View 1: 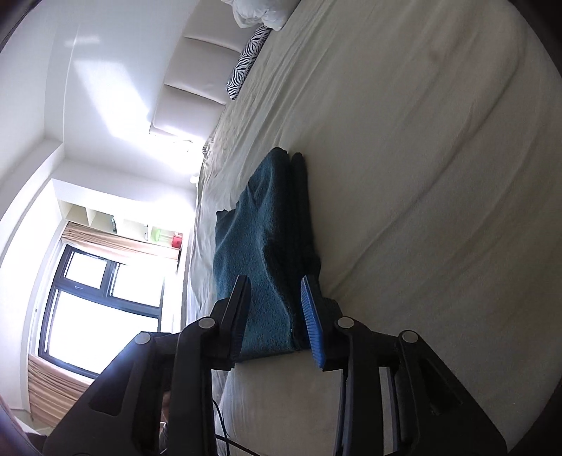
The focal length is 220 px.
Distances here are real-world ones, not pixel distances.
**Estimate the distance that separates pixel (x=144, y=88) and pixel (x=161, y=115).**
Roughly 0.35 m

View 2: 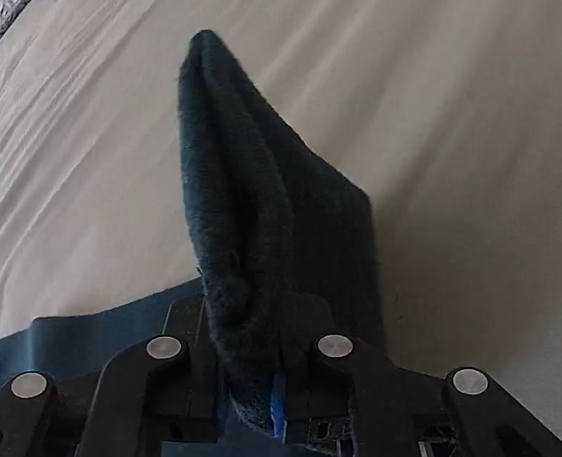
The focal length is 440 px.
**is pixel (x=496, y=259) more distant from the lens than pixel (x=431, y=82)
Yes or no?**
No

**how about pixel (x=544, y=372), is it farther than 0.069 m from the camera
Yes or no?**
Yes

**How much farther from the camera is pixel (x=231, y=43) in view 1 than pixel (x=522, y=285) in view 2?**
1.06 m

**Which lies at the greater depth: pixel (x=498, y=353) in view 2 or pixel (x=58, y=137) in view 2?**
Pixel (x=58, y=137) in view 2

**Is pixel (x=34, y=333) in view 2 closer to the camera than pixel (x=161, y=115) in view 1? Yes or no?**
Yes

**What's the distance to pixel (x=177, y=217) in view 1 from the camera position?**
Roughly 2.20 m

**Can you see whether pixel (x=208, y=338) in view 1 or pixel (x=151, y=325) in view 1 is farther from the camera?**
Pixel (x=151, y=325) in view 1

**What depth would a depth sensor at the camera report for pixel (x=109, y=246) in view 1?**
Roughly 2.06 m

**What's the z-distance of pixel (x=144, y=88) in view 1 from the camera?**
Roughly 1.44 m

